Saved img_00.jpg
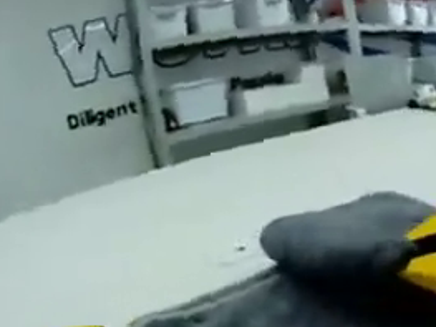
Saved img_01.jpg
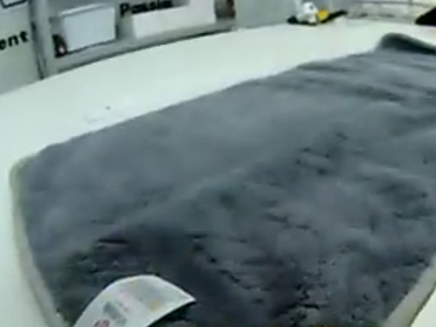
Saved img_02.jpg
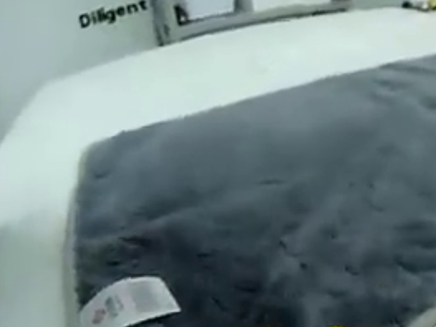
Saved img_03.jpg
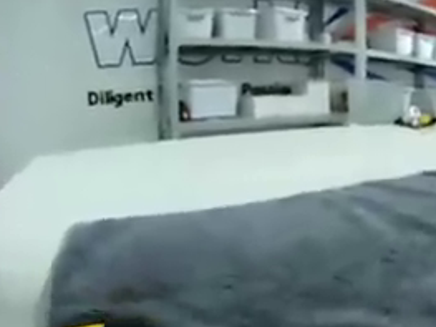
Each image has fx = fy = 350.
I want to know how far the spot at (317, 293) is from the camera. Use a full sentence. The estimated depth of the spot at (317, 293) from the camera is 0.23 m.
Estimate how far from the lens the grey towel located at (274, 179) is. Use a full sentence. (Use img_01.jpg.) The distance from the camera to the grey towel located at (274, 179) comes out to 0.21 m.
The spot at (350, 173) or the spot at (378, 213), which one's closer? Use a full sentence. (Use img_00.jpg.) Comparing how far the spot at (378, 213) and the spot at (350, 173) are from the camera, the nearer is the spot at (378, 213).
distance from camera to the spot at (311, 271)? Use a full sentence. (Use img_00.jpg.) The scene depth at the spot at (311, 271) is 0.28 m.
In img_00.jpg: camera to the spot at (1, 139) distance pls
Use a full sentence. From where the picture was taken, the spot at (1, 139) is about 2.16 m away.
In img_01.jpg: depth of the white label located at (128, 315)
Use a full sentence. The distance from the camera to the white label located at (128, 315) is 0.13 m.
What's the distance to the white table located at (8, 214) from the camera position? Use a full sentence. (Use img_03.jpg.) Along the camera's viewing axis, the white table located at (8, 214) is 0.47 m out.
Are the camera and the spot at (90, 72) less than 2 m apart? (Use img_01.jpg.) yes
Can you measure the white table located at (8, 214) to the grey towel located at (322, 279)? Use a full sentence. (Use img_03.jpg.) From the white table located at (8, 214) to the grey towel located at (322, 279) it is 0.46 m.
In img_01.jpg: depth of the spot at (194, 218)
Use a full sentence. The spot at (194, 218) is at a depth of 0.19 m.
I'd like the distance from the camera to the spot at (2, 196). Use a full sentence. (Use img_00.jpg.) The depth of the spot at (2, 196) is 2.19 m.
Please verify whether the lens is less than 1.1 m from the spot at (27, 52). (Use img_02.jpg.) no
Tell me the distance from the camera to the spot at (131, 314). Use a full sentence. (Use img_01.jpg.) The spot at (131, 314) is at a depth of 0.13 m.
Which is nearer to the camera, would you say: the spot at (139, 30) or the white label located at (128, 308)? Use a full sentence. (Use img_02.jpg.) Of the white label located at (128, 308) and the spot at (139, 30), the one nearer the lens is the white label located at (128, 308).
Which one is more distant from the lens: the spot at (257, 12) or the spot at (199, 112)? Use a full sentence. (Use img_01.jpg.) Between the spot at (257, 12) and the spot at (199, 112), the greater distance from the camera belongs to the spot at (257, 12).
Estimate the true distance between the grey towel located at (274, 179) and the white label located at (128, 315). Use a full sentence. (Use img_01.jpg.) The real-world distance between the grey towel located at (274, 179) and the white label located at (128, 315) is approximately 0.12 m.
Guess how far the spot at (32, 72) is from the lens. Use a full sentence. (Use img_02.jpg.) Seen from the camera, the spot at (32, 72) lies at a depth of 2.32 m.
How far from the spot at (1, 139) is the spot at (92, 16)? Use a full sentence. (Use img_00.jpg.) A straight line from the spot at (92, 16) to the spot at (1, 139) would be 1.09 m long.
